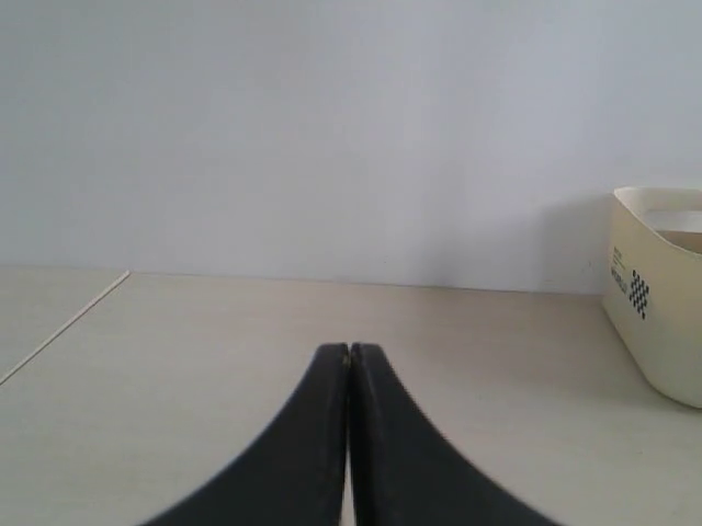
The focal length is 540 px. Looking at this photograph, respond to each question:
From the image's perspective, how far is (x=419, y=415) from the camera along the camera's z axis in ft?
0.28

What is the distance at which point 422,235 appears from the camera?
66.8 cm

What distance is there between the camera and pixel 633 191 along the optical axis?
1.989 feet

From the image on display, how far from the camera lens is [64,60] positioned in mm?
633

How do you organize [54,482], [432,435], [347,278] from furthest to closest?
1. [347,278]
2. [54,482]
3. [432,435]

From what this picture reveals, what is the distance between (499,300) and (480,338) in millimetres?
99

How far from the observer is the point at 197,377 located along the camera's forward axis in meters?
0.52

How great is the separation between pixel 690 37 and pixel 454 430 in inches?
17.82

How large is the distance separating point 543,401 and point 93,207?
58.1 cm

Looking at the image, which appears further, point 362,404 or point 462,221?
point 462,221

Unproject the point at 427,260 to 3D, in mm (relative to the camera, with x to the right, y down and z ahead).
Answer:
(99, 27, 681)

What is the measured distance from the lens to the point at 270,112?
62.8cm

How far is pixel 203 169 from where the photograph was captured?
66.7 centimetres

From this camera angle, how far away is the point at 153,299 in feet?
2.20

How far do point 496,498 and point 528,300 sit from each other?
635mm

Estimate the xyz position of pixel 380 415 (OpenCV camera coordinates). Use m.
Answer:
(0.005, 0.028, 0.085)

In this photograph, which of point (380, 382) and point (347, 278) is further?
point (347, 278)
